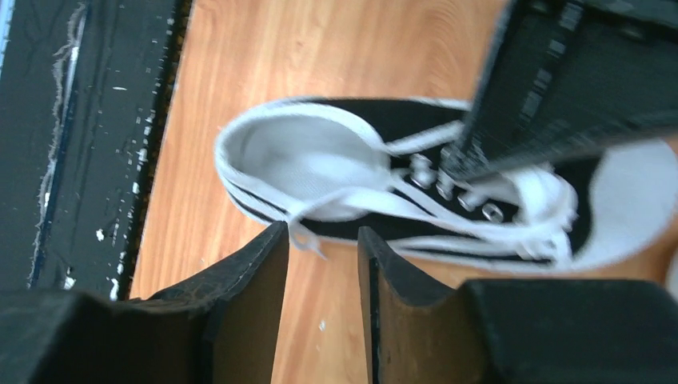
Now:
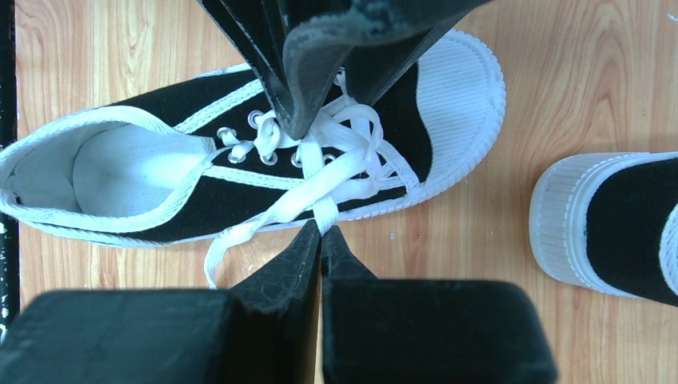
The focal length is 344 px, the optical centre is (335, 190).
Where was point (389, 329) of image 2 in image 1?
on the gripper
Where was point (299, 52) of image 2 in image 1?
moved
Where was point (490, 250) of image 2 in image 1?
hidden
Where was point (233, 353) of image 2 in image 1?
on the gripper
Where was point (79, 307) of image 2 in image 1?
on the gripper
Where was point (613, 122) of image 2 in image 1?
out of view
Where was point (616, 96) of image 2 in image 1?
out of view
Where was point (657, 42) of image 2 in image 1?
out of view
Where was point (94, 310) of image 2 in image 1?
on the gripper
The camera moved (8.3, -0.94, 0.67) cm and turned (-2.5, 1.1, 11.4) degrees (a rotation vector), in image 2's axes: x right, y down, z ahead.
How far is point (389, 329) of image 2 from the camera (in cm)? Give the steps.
Match in image 1: it moves with the camera, so can't triangulate
Depth by eye ≈ 3.1 cm
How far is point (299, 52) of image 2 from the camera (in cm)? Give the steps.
Match in image 1: it moved, so can't triangulate
Depth by eye ≈ 6.4 cm
